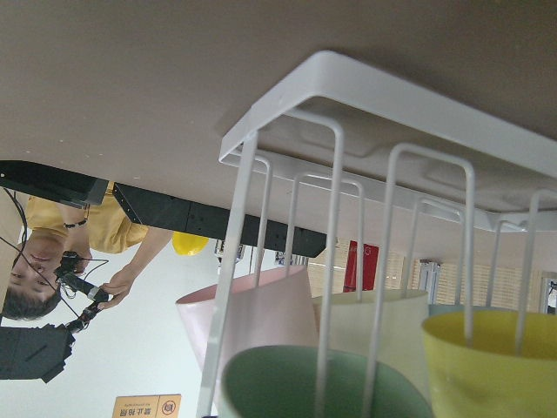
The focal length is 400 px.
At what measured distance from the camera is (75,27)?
13.9cm

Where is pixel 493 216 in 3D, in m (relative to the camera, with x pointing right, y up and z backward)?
(0.167, -0.004, -0.314)

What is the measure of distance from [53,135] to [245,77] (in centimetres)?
22.3

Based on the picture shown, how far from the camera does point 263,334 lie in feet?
0.68

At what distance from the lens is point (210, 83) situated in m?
0.17

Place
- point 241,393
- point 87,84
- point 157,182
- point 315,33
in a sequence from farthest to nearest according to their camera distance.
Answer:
1. point 157,182
2. point 87,84
3. point 241,393
4. point 315,33

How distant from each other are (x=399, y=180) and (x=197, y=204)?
378 mm

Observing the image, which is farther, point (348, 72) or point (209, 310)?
point (209, 310)

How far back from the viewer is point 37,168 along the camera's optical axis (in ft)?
1.65

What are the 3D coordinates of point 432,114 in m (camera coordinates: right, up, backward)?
(0.052, 0.033, -0.136)

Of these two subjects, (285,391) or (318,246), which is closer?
(285,391)

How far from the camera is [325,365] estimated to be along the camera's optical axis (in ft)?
0.54

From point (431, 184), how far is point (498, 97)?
127 mm

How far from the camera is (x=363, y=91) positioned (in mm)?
127

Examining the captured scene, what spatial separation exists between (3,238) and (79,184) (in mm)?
577

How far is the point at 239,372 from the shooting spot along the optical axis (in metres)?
0.17

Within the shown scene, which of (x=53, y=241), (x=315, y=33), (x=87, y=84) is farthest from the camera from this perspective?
(x=53, y=241)

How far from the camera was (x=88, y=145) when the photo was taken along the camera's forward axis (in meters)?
0.33

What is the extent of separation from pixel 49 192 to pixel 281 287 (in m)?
0.42

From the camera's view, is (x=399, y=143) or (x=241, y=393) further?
(x=399, y=143)

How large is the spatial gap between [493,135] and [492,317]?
103mm

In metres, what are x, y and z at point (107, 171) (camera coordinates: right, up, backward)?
(-0.189, 0.043, -0.446)

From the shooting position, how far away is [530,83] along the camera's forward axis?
0.407 ft
